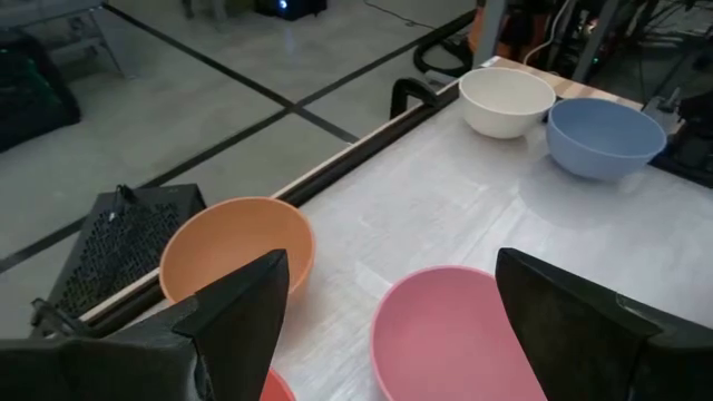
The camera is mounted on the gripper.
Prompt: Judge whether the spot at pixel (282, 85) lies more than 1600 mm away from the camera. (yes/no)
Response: Yes.

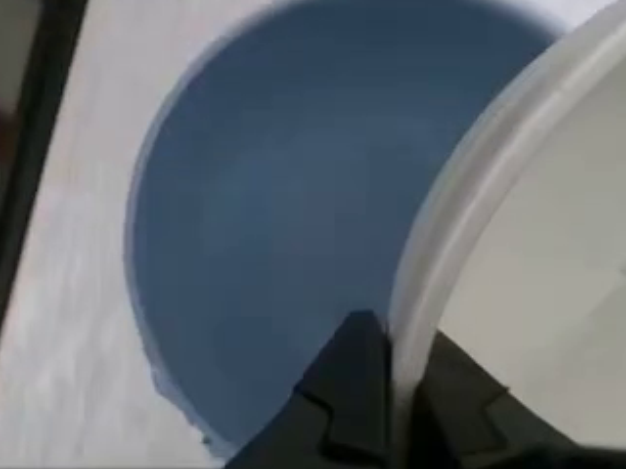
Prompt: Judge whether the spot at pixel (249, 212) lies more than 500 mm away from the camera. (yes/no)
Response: No.

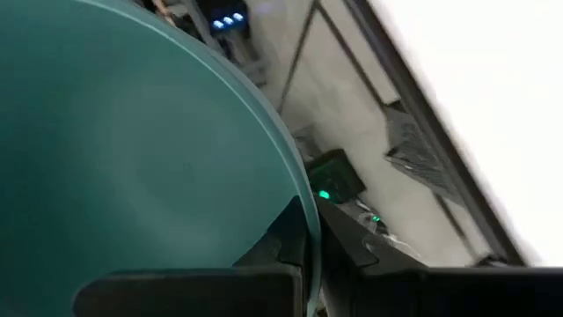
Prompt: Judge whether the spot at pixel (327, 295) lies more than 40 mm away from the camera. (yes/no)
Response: Yes.

